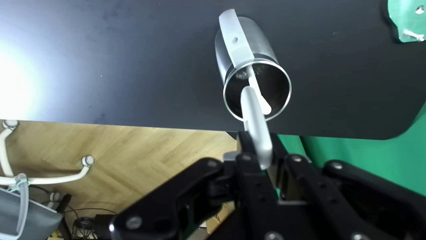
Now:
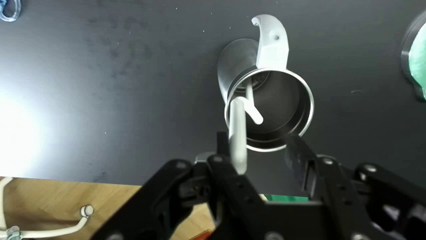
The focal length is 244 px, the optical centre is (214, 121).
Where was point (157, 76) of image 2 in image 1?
[147, 18]
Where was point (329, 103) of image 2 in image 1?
[312, 45]
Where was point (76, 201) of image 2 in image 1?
[76, 153]
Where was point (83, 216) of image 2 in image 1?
[84, 166]
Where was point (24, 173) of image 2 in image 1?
[27, 117]
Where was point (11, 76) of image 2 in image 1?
[3, 18]
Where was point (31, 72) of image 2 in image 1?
[22, 14]
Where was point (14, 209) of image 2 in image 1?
[18, 160]
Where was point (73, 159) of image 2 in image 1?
[73, 102]
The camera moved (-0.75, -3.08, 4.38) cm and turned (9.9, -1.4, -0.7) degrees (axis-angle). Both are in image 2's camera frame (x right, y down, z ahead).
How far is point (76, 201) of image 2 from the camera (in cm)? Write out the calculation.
In image 1: (76, 153)
Lens distortion: small
Corrected for the turn = (76, 153) rotated by (-9.9, 1.4, 0.7) degrees = (78, 195)
Shift in y = 195 − 201 = -6 px, too small to triangulate
Depth ≈ 152.1 cm
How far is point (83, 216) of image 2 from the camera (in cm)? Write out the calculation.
In image 1: (84, 166)
Lens distortion: small
Corrected for the turn = (84, 166) rotated by (-9.9, 1.4, 0.7) degrees = (85, 209)
Shift in y = 209 − 216 = -7 px, too small to triangulate
Depth ≈ 150.6 cm
